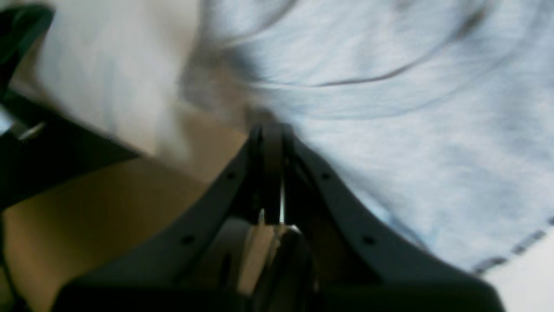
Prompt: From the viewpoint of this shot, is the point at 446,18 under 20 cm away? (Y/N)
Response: Y

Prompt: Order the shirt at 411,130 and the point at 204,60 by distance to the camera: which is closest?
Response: shirt at 411,130

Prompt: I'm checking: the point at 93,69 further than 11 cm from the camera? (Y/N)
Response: Y

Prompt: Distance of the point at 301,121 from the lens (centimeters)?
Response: 17.0

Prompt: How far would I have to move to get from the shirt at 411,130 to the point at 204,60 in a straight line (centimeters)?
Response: 15.3

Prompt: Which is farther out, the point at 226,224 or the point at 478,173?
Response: point at 478,173

